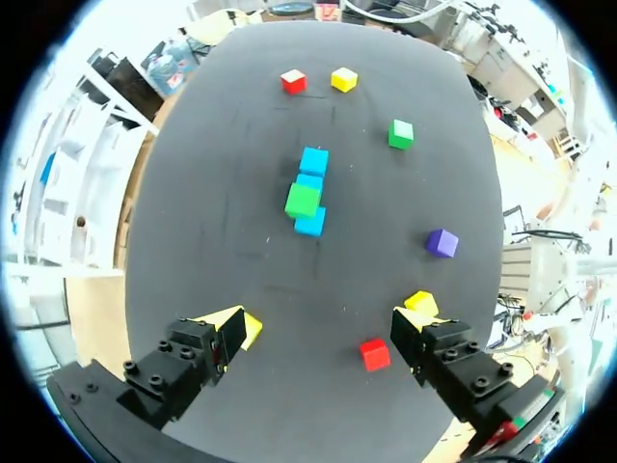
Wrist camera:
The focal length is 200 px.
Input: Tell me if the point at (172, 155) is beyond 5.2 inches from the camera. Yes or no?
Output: Yes
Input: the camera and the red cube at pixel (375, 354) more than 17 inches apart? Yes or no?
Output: No
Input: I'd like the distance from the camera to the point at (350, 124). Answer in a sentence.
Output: I'd say 10.8 inches.
